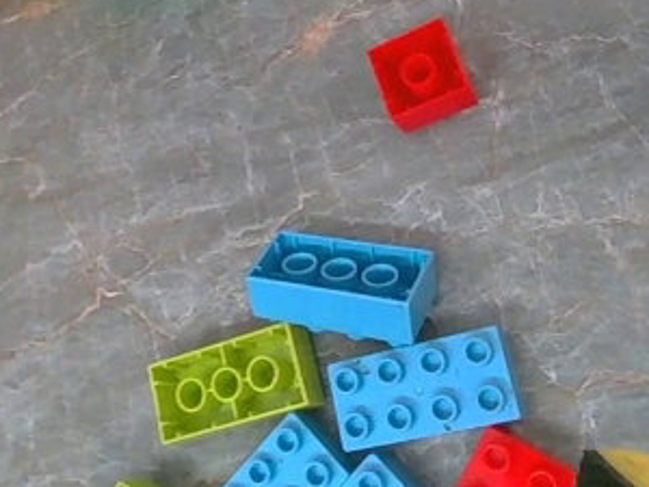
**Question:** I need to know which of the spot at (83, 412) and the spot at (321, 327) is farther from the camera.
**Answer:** The spot at (83, 412).

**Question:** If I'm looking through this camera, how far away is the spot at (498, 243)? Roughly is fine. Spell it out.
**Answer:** Thirty-two centimetres.

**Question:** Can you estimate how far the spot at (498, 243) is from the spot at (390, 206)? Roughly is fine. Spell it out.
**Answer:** Four centimetres.

